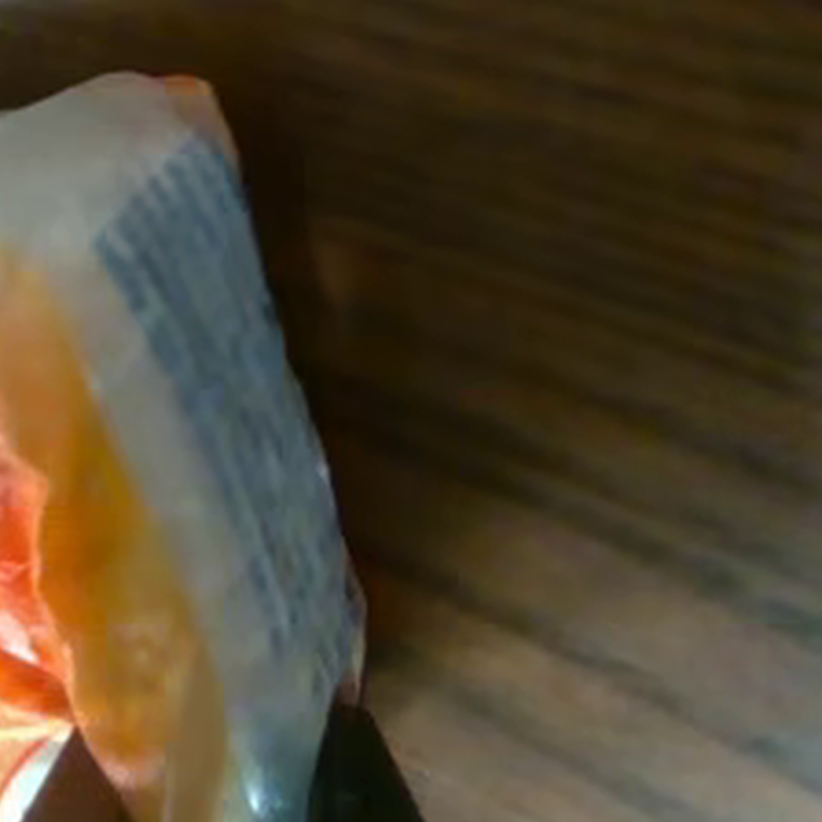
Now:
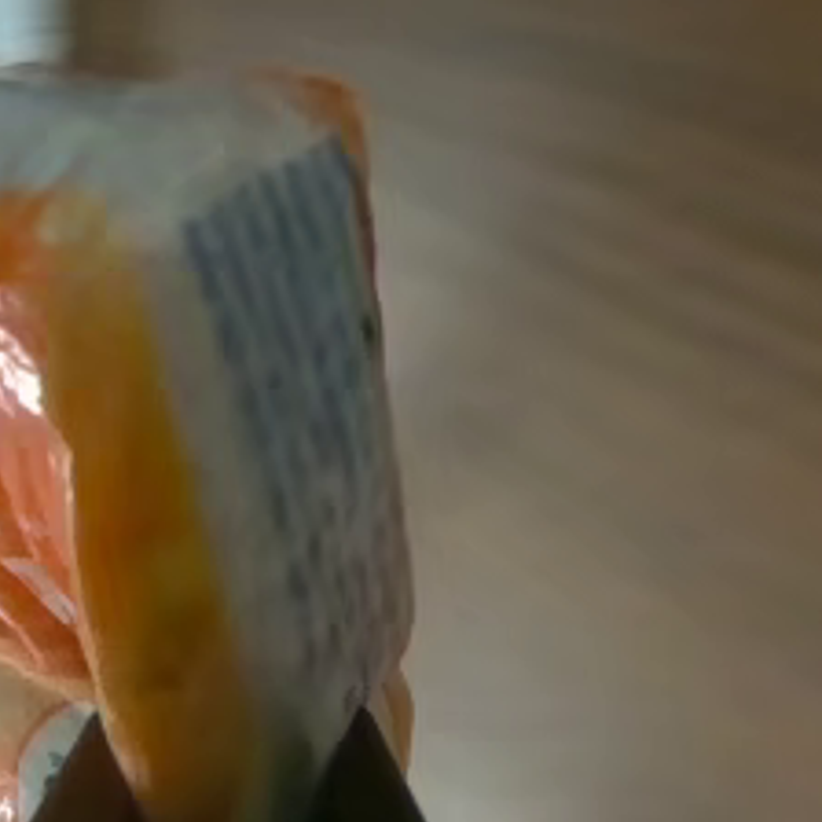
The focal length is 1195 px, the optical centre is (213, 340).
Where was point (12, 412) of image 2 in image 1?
moved
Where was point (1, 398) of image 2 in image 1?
moved
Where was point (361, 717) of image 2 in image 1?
on the gripper
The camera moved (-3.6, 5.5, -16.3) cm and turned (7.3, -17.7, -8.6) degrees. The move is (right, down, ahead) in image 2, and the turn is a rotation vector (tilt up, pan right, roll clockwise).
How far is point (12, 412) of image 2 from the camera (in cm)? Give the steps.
Match in image 1: it moved, so can't triangulate
Estimated depth ≈ 7.6 cm
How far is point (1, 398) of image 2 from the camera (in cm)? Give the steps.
Match in image 1: it moved, so can't triangulate
Estimated depth ≈ 7.7 cm
